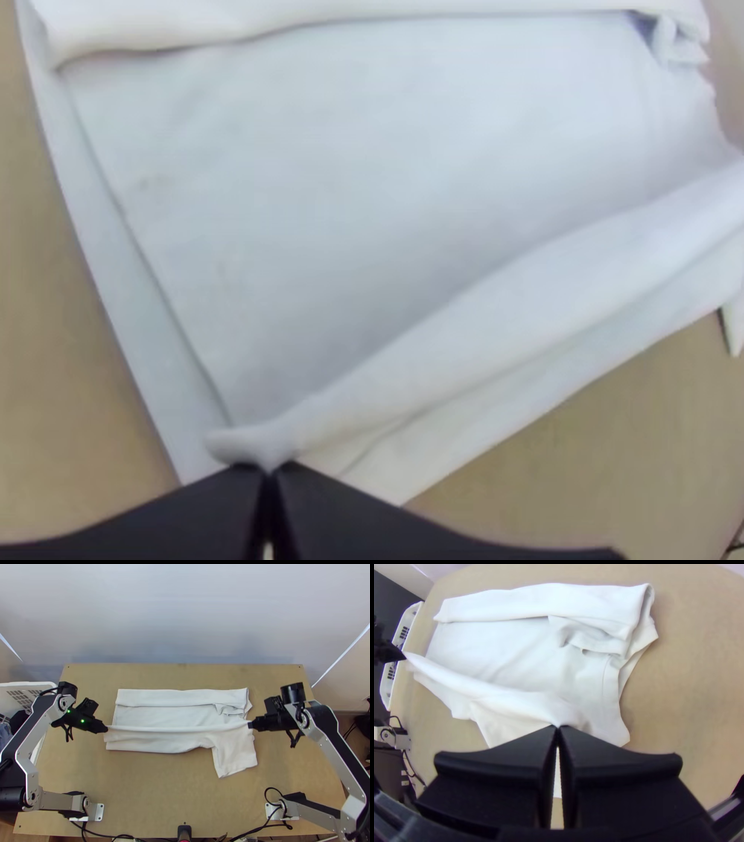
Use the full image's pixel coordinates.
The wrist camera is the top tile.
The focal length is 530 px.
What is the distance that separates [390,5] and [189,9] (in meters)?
0.106

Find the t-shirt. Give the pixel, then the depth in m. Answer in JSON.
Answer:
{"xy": [396, 203], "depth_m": 0.227}

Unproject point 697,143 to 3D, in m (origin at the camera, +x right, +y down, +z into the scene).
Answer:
(0.309, -0.130, 0.410)

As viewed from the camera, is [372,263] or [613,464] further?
[613,464]

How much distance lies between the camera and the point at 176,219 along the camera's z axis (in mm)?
180

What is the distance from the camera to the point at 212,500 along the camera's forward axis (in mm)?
71

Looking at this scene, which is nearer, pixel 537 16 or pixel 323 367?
pixel 323 367

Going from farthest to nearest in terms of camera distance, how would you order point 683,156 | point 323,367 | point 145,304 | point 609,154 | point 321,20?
1. point 683,156
2. point 609,154
3. point 321,20
4. point 323,367
5. point 145,304

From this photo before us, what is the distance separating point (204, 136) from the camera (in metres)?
0.190

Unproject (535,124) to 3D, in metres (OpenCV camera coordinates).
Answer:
(0.096, -0.090, 0.285)

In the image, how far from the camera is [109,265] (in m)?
0.167

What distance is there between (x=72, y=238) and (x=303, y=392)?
10.3 cm

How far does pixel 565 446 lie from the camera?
10.63 inches

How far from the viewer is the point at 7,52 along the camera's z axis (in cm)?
15.6

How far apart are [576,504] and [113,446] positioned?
0.252 meters

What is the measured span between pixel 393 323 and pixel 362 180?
0.061 meters

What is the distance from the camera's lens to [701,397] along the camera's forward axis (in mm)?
369

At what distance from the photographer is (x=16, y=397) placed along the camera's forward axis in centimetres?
14.5
